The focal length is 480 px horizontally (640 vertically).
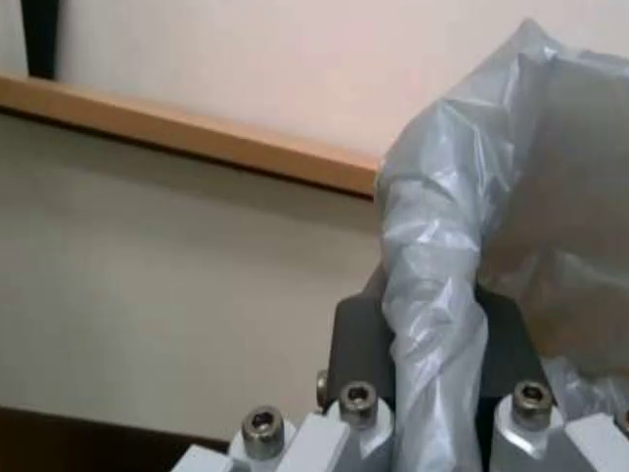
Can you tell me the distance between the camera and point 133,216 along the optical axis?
1.049 feet

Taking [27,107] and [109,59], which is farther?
[109,59]

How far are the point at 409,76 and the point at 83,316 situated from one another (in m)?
0.45

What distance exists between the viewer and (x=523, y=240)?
6.54 inches

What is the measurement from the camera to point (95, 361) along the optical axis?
13.07 inches

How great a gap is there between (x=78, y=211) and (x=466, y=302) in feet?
0.92

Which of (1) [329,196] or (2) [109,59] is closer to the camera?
(1) [329,196]

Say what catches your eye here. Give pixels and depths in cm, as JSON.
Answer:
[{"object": "bag", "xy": [437, 250], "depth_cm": 11.3}]

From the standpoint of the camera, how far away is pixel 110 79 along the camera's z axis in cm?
63.1

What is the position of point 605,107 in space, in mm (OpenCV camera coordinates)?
(84, -28, 131)

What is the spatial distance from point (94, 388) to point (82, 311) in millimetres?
40

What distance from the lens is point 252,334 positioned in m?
0.33

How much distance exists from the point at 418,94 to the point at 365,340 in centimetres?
55.6

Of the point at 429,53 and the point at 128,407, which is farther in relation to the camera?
the point at 429,53

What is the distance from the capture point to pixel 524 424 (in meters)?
0.09

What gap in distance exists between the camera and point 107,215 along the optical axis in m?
0.32

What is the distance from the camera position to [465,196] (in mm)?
119

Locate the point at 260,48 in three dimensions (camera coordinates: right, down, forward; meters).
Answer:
(-0.065, -0.175, 0.627)
